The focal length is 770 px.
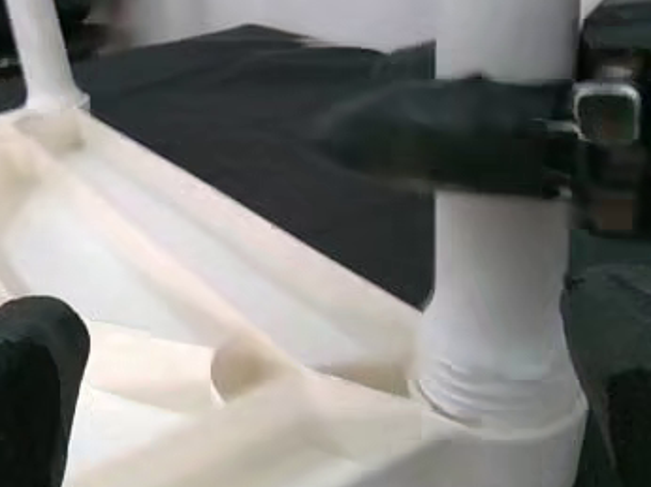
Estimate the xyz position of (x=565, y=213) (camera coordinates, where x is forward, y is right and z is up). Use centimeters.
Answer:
(19.7, 6.1, 0.8)

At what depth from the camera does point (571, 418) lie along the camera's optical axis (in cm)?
24.2

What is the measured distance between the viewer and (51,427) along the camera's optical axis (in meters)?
0.083

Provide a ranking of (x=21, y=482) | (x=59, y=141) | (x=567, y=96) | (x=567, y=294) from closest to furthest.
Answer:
(x=21, y=482), (x=567, y=294), (x=567, y=96), (x=59, y=141)

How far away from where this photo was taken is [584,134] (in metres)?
0.186

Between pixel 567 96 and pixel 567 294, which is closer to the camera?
pixel 567 294

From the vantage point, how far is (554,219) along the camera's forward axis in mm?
200

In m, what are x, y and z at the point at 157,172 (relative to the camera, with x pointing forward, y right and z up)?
(0.429, -0.094, 0.041)

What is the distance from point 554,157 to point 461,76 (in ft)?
0.112

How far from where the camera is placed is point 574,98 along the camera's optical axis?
18.8 centimetres

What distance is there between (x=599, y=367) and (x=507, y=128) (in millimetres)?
114

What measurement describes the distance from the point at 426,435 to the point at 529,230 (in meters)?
0.075

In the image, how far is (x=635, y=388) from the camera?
8.2 cm

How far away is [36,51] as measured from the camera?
22.37 inches

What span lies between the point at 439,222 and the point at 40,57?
454 mm

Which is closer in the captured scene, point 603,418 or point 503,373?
point 603,418

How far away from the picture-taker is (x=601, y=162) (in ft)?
0.602

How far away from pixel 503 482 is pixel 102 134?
1.196 feet

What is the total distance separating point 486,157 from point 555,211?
0.023 metres

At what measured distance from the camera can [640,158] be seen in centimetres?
18.1

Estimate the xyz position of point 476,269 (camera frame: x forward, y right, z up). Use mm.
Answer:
(213, 42, -7)

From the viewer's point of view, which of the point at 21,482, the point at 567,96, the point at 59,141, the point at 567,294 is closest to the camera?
the point at 21,482

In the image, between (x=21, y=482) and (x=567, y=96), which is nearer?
(x=21, y=482)
